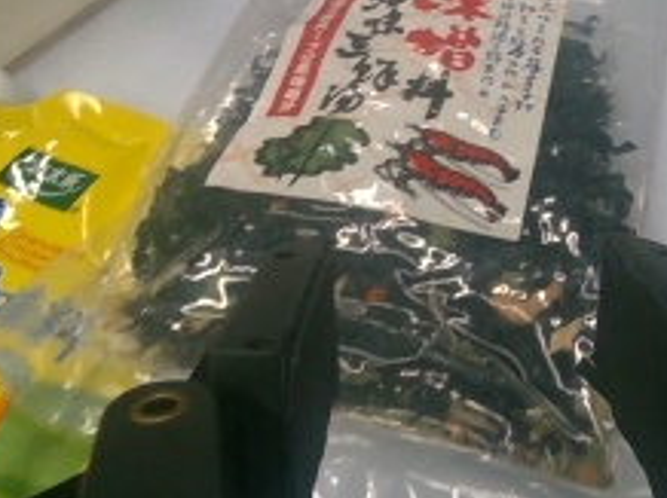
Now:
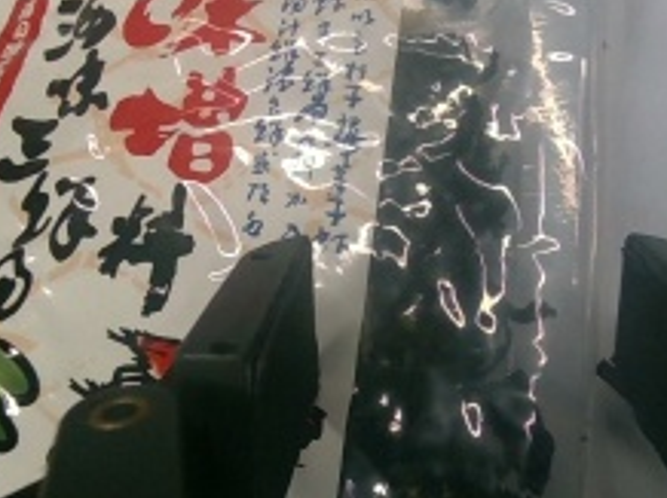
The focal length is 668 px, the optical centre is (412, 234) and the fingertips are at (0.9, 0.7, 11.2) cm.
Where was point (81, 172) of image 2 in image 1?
[389, 58]
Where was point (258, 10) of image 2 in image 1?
[489, 5]
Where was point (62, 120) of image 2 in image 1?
[375, 36]
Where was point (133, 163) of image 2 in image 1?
[419, 57]
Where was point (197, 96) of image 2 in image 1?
[455, 35]
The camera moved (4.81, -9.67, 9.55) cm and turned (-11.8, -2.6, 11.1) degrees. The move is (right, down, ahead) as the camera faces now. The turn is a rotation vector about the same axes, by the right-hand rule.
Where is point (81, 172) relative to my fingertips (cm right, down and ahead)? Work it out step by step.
Match in image 1: (389, 58)
Lens distortion: small
Without the rotation = (389, 58) rotated by (11.8, 2.6, -11.1) degrees = (369, -93)
Parallax in x = 369 - 81 = 288 px
Pixels from centre = 369 - 412 = -43 px
Depth = (focal length * move right - pixels from centre * move ahead) / parallax = (668 * 4.81 - (-43) * 9.55) / 288 = (3213.08 - (-410.65)) / 288 = 3623.73 / 288 = 12.6 cm
Right of the camera = (x - centre x) * depth / focal length = (81 - 412) * 12.6 / 668 = -6.2 cm
Down from the camera = (y - centre y) * depth / focal length = (172 - 234) * 12.6 / 668 = -1.2 cm
From the fingertips = (right, down, depth) - fingertips = (-6.2, -1.2, 12.6) - (0.9, 0.7, 11.2) = (-7.1, -1.9, 1.4) cm
Between the fingers? no
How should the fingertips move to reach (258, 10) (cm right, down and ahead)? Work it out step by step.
Match in image 1: (489, 5)
Lens distortion: small
Without the rotation = (489, 5) rotated by (11.8, 2.6, -11.1) degrees = (464, -179)
Parallax in x = 464 - 258 = 206 px
Pixels from centre = 464 - 412 = 52 px
Depth = (focal length * move right - pixels from centre * move ahead) / parallax = (668 * 4.81 - 52 * 9.55) / 206 = (3213.08 - 496.6) / 206 = 2716.48 / 206 = 13.2 cm
Right of the camera = (x - centre x) * depth / focal length = (258 - 412) * 13.2 / 668 = -3.0 cm
Down from the camera = (y - centre y) * depth / focal length = (10 - 234) * 13.2 / 668 = -4.4 cm
From the fingertips = (right, down, depth) - fingertips = (-3.0, -4.4, 13.2) - (0.9, 0.7, 11.2) = (-3.9, -5.1, 2.0) cm
Between the fingers? no
